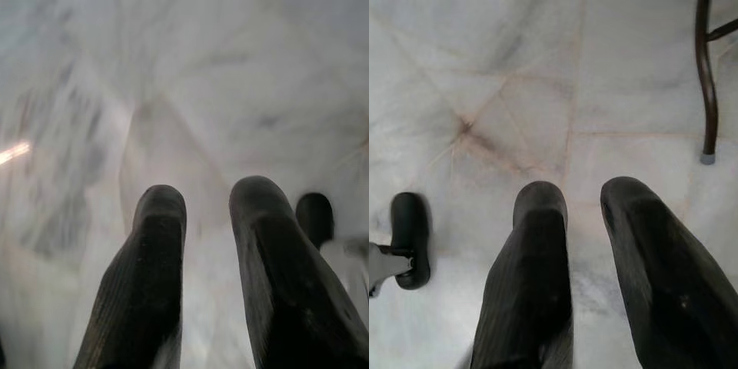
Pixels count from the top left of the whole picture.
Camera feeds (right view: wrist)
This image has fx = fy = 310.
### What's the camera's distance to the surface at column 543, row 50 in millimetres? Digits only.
653

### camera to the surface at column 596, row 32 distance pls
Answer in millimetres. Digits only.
657

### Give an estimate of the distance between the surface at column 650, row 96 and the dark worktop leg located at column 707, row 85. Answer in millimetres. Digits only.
108

